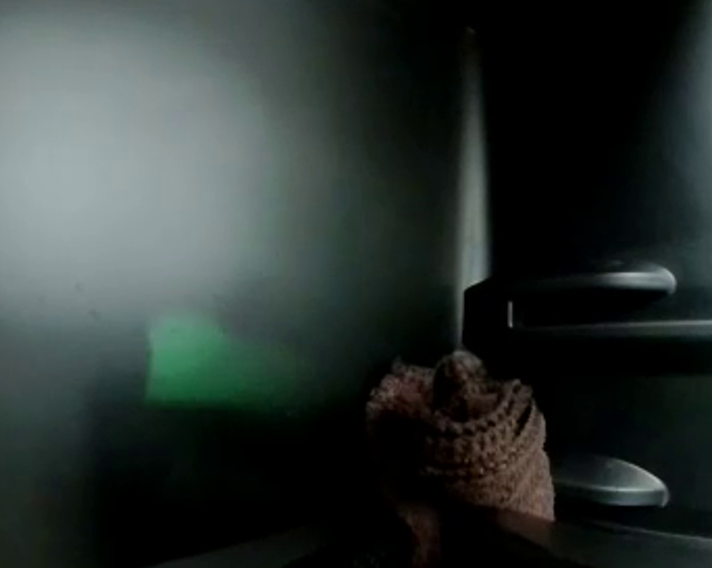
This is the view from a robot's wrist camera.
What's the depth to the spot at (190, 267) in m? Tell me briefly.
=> Maybe 0.09m.
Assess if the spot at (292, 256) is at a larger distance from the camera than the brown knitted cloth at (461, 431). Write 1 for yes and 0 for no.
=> 1
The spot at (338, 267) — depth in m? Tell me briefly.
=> Around 0.12m.
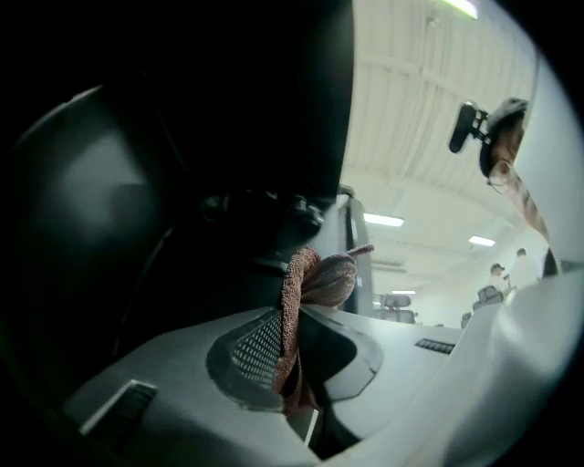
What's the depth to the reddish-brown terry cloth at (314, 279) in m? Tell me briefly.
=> Maybe 0.11m.
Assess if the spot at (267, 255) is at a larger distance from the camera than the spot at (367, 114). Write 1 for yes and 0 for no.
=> 0
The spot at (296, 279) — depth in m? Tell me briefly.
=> Around 0.10m.
